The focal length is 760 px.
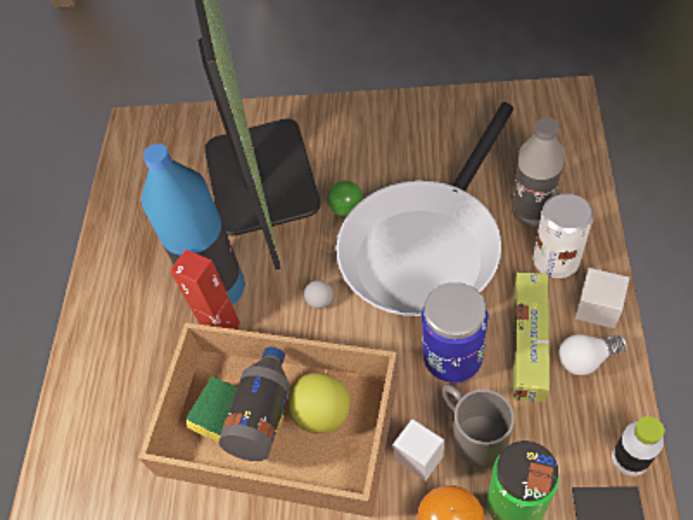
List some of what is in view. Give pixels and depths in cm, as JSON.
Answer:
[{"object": "monitor", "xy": [268, 139], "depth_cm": 132.3}, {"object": "can", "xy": [562, 235], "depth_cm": 103.5}, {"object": "bulb", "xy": [588, 351], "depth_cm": 100.0}, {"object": "bottle", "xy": [256, 408], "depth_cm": 93.7}]

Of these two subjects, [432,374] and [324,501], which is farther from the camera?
[432,374]

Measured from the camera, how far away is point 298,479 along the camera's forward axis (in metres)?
0.99

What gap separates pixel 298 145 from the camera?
1.31 metres

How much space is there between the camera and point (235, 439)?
0.92 metres

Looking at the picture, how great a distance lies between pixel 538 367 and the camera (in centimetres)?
100.5

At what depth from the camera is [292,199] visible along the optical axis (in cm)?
124.4

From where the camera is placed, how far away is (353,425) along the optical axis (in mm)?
1026

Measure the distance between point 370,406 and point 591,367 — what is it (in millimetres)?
295

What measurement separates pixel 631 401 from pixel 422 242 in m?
0.37

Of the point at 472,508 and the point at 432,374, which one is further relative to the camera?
the point at 432,374

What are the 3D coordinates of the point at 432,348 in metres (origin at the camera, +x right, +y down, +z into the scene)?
(0.111, 0.114, 0.984)

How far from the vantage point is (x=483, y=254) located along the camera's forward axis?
114.9 centimetres

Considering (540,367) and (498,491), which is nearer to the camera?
(498,491)

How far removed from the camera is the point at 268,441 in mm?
929

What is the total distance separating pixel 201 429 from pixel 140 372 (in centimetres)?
17.2

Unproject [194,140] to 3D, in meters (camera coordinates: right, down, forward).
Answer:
(-0.271, -0.212, 1.353)

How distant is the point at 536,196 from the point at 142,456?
0.66 m
